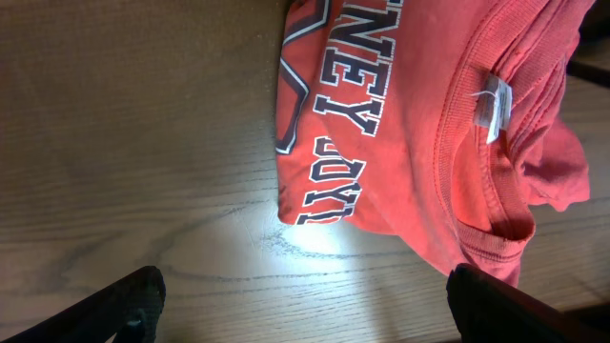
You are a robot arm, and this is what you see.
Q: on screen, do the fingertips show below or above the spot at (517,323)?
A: above
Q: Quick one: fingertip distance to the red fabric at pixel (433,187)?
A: about 0.123 m
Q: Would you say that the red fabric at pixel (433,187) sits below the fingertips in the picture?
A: no
